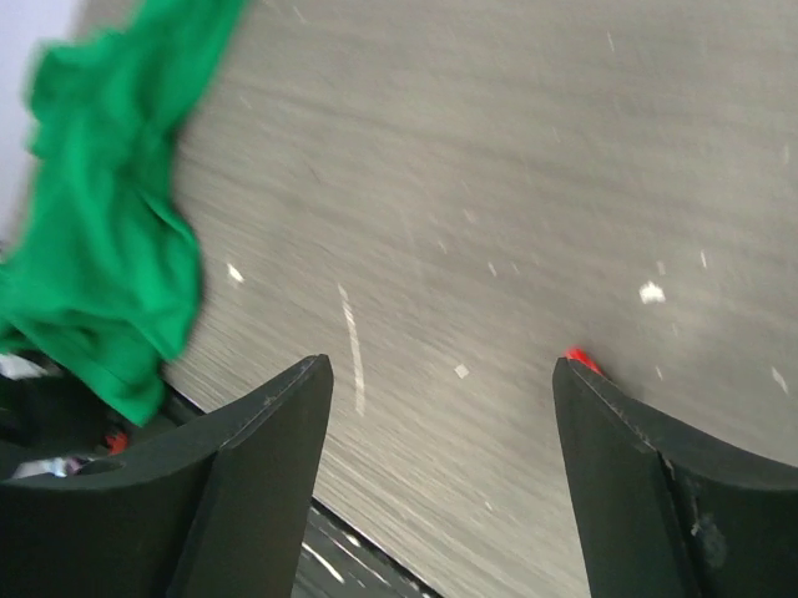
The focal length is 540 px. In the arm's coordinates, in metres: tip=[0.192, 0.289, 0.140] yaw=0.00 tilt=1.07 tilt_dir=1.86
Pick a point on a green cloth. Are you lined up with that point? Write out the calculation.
Green cloth: pixel (94, 285)
Spot straight below the gripper: (569, 371)
Offset right in the picture ~ -0.317 m
Offset up in the picture ~ 0.060 m
Picture right, in the arm's axes = (cos(yaw), sin(yaw)) = (cos(0.00), sin(0.00)) = (1.000, 0.000)
Picture up, in the arm's axes = (-sin(yaw), cos(yaw)) = (0.000, 1.000)
Move = offset right * picture right + offset up * picture up = -0.317 * (1.000, 0.000) + 0.060 * (0.000, 1.000) = (-0.317, 0.060) m
New position = tip + move = (0.192, 0.289) + (-0.317, 0.060) = (-0.125, 0.349) m
Distance to move = sqrt((-0.317)**2 + 0.060**2) = 0.323 m
Lined up (within 0.02 m)? 0.323 >= 0.02, so no
